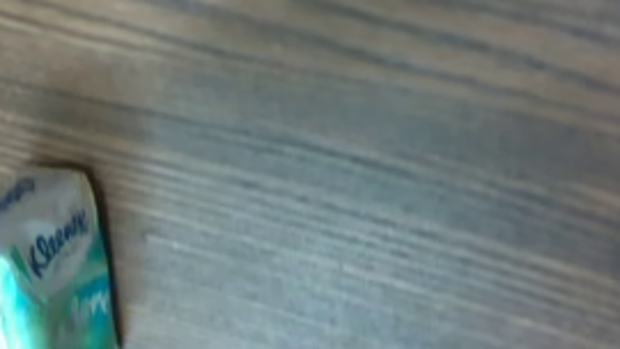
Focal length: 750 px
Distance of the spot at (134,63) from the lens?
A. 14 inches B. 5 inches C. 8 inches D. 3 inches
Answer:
C
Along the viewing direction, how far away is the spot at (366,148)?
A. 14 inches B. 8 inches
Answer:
B
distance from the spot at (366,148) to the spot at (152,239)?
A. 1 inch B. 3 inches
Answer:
B
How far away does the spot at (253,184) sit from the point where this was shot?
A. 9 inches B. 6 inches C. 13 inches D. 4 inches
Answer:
A
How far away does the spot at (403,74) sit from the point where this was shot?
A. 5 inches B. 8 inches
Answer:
B
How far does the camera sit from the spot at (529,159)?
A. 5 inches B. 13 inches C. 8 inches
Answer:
C
